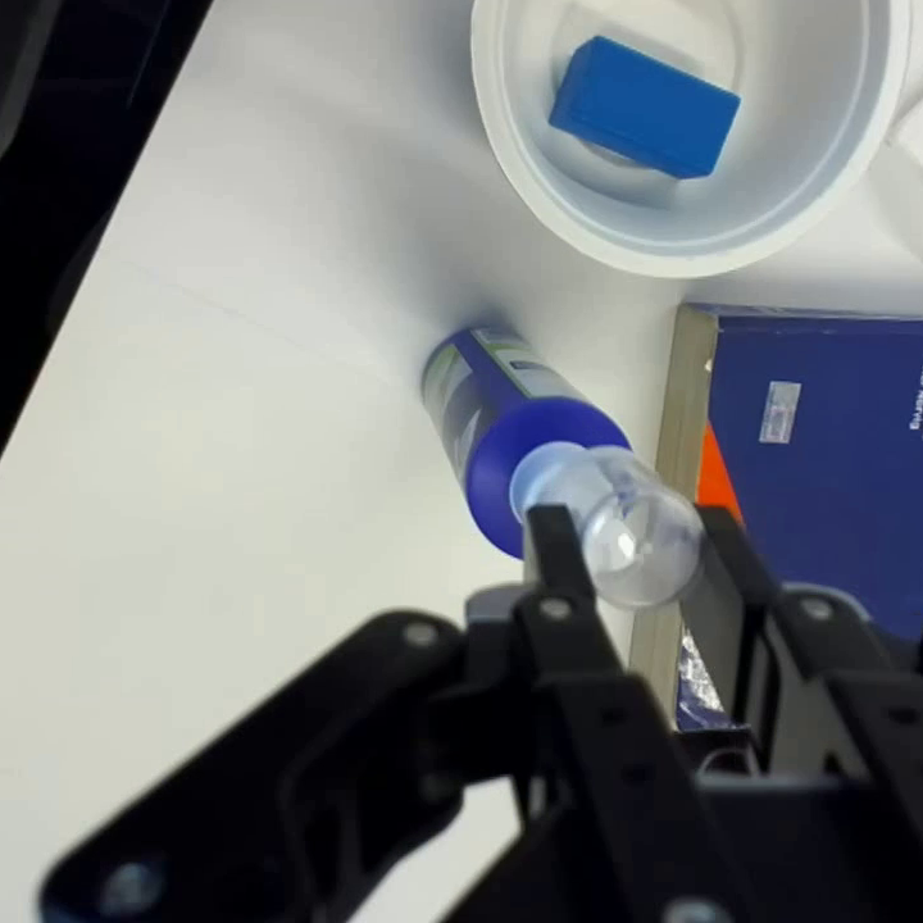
(1) What size is the blue block along its longest edge? No need to be exact. Don't use digits.
Solution: Seven centimetres.
(2) How far would I have to move to get from the blue block near column 633, row 107 to the white bowl near column 804, row 55 in a straight line? No need to be exact. Don't use digits.
Solution: Eight centimetres.
(3) The blue block — depth? No need to be exact. Don't use digits.
Solution: Thirty-five centimetres.
